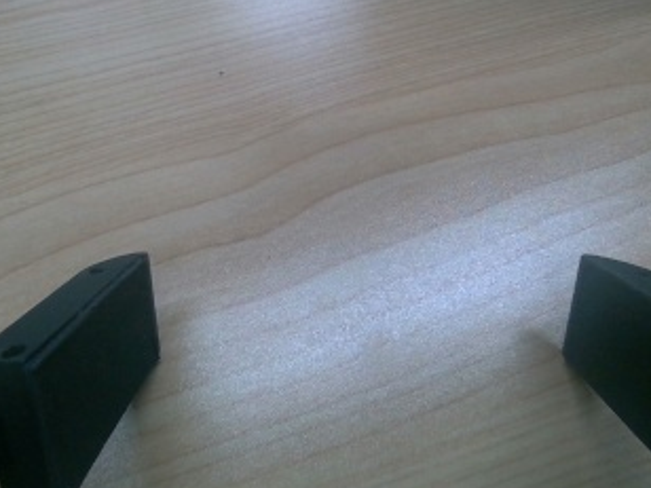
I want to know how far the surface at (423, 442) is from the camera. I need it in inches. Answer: 3.6 in.
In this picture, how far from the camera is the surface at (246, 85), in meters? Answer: 0.136 m.
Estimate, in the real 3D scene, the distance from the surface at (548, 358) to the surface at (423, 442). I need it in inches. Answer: 1.3 in.
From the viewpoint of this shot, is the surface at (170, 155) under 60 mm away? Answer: No.
